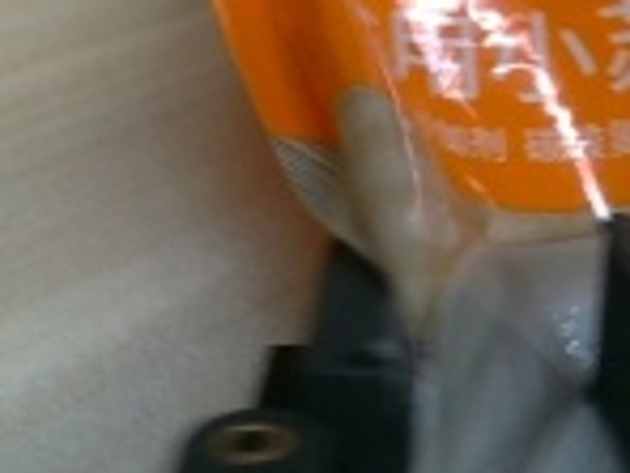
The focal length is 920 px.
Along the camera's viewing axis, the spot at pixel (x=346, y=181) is 10 centimeters out.
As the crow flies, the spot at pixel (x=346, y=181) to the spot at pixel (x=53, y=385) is 5 centimeters.
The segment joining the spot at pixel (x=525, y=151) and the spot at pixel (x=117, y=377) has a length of 6 centimeters.
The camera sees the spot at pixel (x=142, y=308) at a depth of 12 centimeters.
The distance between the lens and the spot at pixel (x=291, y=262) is 13 centimeters.
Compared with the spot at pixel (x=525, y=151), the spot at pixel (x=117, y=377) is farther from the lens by 2 centimeters.
